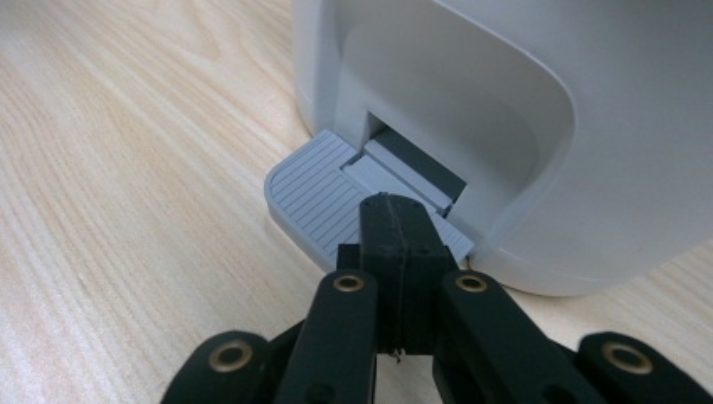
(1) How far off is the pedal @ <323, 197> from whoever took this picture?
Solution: about 12.2 centimeters
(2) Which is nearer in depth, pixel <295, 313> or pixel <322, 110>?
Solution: pixel <295, 313>
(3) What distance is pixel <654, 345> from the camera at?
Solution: about 12.2 centimeters
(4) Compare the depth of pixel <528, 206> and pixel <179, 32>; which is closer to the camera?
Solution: pixel <528, 206>
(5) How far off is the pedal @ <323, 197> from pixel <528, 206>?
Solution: about 6.2 centimeters
